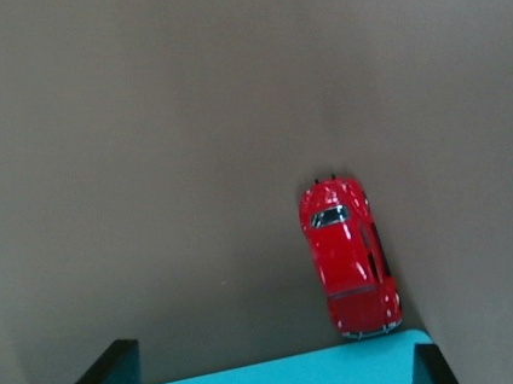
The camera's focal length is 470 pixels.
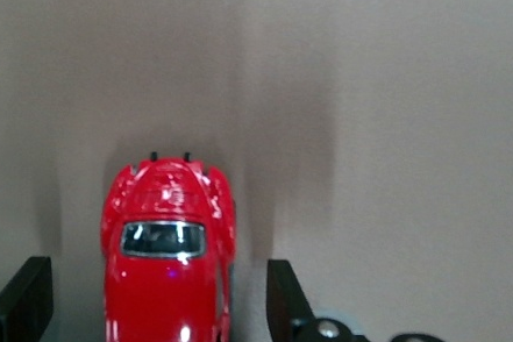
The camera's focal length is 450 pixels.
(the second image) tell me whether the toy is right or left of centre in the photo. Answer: left
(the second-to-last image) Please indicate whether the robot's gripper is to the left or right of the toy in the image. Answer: left
